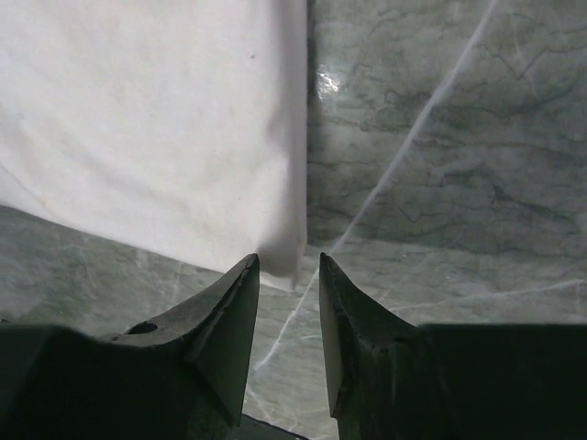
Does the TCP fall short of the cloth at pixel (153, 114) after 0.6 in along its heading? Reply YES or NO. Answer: YES
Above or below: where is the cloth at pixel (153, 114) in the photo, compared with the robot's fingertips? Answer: above
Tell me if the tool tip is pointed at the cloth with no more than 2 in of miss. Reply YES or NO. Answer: NO
